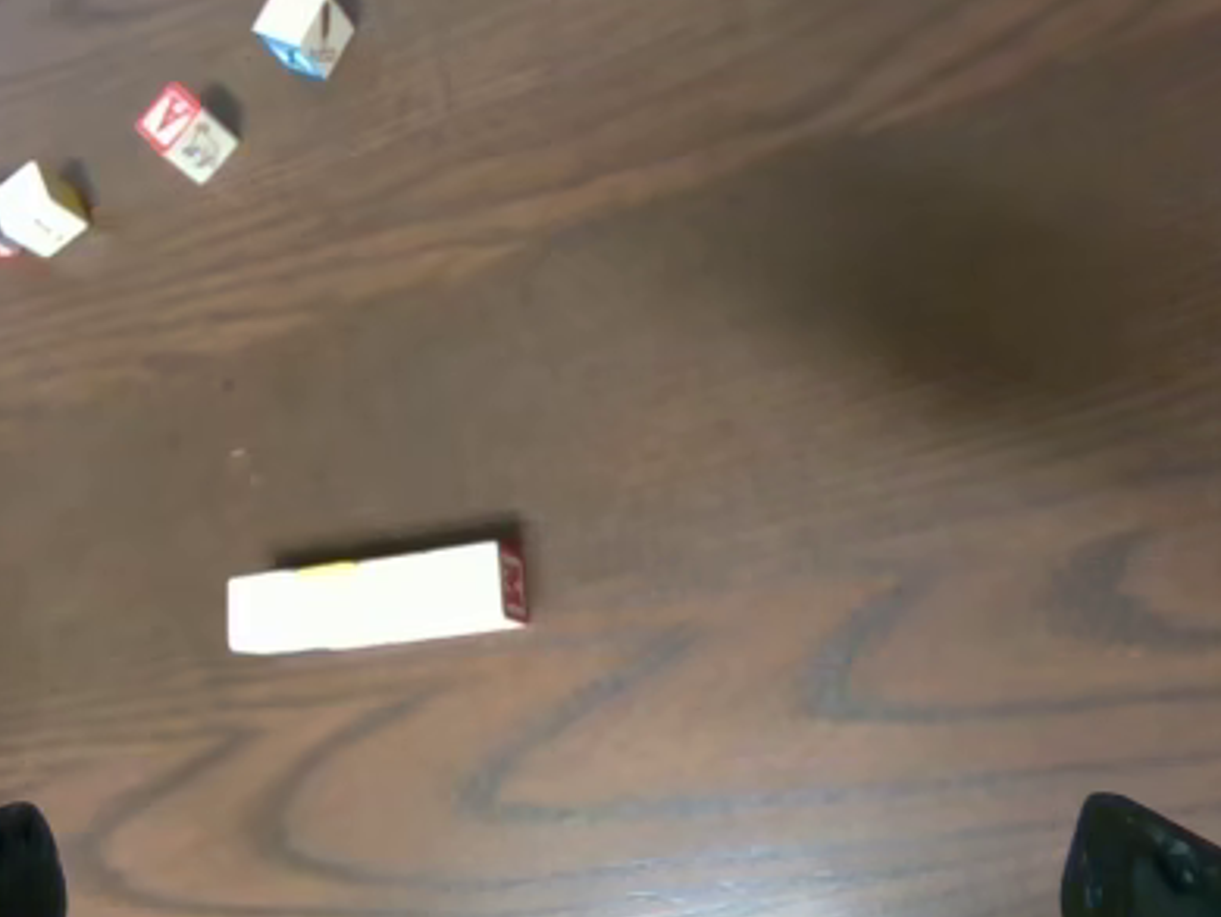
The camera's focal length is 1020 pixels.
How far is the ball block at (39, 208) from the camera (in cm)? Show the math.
Real size ≈ 3.9 cm
Edge pixels: (10, 238), (65, 183)
Size in the image = √((65 − 10)² + (238 − 183)²) = 78 px
Depth = focal length × real size / size in the image = 1020 × 3.9 / 78 = 51.0 cm
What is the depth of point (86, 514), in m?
0.493
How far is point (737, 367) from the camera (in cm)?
39.9
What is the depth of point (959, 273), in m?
0.378
